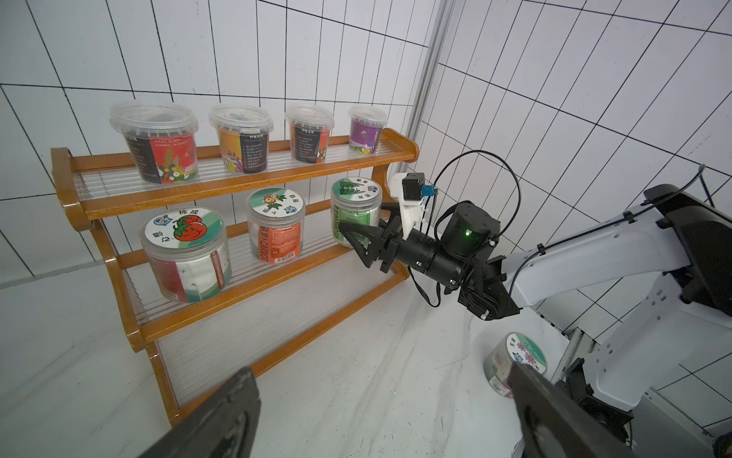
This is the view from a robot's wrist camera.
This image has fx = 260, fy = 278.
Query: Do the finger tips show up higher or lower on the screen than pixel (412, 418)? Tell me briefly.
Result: In the photo, the finger tips appear higher than pixel (412, 418).
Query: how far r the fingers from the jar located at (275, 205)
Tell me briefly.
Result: My estimate: 32.4 cm.
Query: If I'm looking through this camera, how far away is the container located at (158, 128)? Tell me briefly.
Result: Around 24.3 cm.
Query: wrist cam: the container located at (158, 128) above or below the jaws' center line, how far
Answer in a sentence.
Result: Offset is 5.9 cm up.
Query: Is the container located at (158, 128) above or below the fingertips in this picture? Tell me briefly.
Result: The container located at (158, 128) appears above the fingertips in the picture.
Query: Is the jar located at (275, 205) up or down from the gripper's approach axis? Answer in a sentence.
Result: The gripper should go down.
